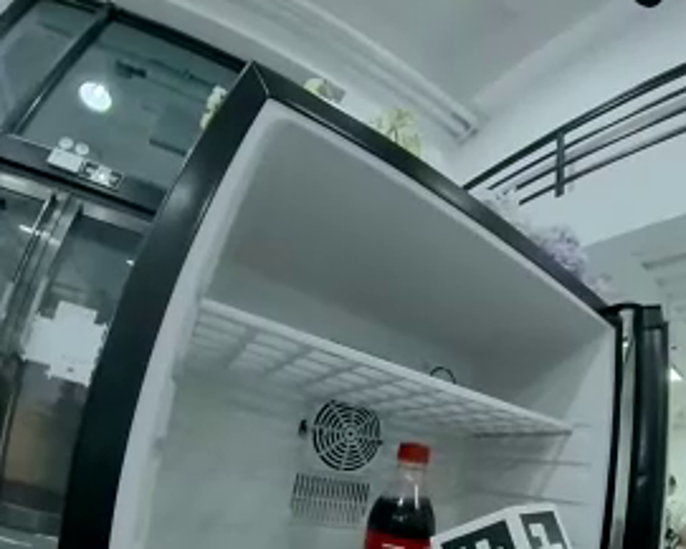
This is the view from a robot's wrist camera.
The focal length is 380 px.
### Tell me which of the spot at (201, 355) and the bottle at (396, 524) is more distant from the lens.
It would be the spot at (201, 355).

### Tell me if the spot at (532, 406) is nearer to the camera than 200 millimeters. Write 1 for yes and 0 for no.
0

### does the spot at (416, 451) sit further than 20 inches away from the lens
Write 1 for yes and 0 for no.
0

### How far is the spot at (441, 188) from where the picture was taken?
Approximately 28.0 centimeters.

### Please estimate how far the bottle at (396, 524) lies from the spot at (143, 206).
The distance is about 321.3 centimeters.

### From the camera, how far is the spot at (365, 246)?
The spot at (365, 246) sits about 32.8 centimeters away.

